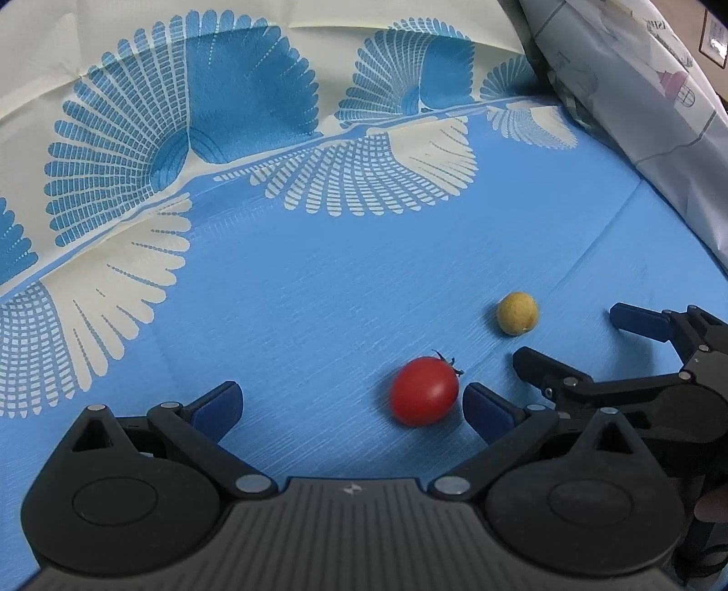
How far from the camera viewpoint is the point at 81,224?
0.673ft

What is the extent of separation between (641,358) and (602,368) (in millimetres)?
52

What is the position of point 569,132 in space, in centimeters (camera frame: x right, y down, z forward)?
(35.5, -28.5, 42.5)

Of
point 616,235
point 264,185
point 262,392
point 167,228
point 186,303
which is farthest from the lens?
point 616,235

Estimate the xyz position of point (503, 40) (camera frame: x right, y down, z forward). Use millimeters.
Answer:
(237, -422, 381)

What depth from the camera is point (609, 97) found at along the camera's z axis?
0.380 meters

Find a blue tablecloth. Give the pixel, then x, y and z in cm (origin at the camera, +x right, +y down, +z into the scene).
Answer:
(319, 296), at (-2.1, -0.4, 19.5)

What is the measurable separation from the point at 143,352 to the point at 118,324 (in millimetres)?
30

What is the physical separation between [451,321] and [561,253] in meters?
0.133

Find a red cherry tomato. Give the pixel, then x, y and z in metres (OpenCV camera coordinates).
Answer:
(424, 391), at (0.030, 0.038, 0.142)

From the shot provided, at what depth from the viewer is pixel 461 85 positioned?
1.371 ft

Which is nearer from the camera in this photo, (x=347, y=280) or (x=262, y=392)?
(x=262, y=392)

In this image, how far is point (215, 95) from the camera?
22.5 cm

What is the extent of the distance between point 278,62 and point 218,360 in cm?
25.4

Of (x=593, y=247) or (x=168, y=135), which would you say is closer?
(x=168, y=135)

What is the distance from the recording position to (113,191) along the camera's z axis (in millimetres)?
214

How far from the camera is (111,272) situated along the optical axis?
18.7 centimetres

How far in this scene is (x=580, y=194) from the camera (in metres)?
0.302

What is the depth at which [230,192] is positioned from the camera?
230mm
